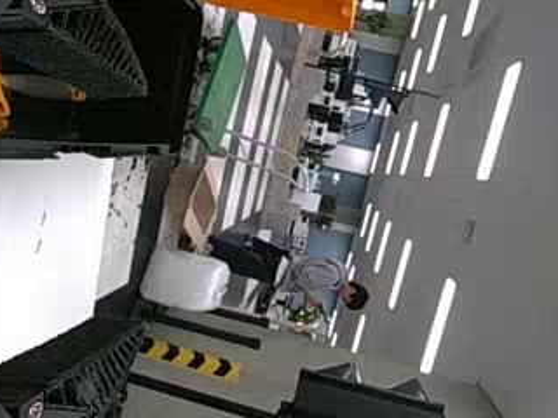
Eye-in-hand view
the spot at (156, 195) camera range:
252.0cm.
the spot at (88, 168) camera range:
54.2cm.
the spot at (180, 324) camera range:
259.0cm.
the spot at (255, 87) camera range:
431.7cm.
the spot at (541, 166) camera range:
302.3cm.
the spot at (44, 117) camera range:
42.3cm.
